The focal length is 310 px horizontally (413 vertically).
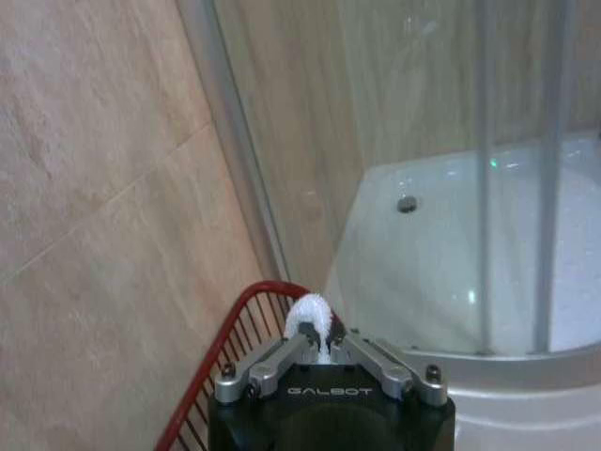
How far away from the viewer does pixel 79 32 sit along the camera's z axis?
275 mm

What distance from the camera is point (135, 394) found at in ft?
1.030

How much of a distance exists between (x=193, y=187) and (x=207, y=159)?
0.124 ft

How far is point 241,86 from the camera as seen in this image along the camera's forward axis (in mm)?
401

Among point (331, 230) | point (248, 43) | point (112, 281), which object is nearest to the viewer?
point (112, 281)

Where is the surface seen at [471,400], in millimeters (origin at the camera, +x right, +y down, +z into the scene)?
(258, 199, 468)

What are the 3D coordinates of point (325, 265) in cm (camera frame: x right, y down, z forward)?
(3.2, 4.3, 48.0)

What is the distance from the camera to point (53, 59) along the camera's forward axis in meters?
0.258

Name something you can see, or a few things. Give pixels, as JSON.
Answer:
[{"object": "white terry towel", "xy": [311, 318]}]

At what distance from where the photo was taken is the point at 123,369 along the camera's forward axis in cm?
30.4

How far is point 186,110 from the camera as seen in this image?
0.376 m

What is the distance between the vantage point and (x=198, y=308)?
1.270 feet

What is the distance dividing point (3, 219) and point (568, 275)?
0.854 meters

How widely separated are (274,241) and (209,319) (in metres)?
0.130

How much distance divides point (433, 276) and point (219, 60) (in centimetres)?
35.8

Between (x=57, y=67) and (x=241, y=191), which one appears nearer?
(x=57, y=67)

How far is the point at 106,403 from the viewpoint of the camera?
289 millimetres

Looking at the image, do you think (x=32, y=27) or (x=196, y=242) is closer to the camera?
(x=32, y=27)
